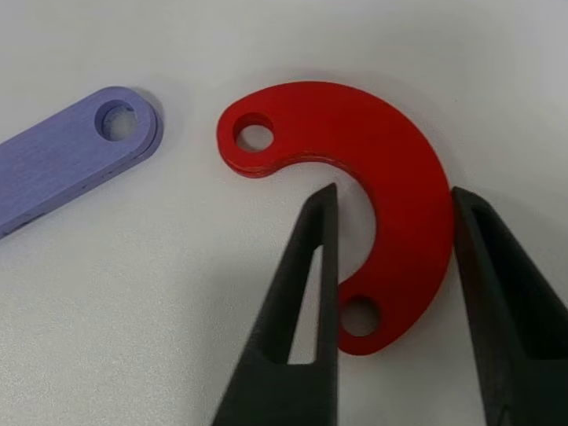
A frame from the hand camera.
[request] How far back from the lens is the spot at pixel (x=427, y=95)?
[reply] 0.133 metres
[request] How far does the camera sit from the spot at pixel (x=410, y=240)?
[reply] 0.116 metres
[request] I'm checking: the lilac bar at (x=1, y=188) further than 0.3 metres from the camera?
[reply] nope
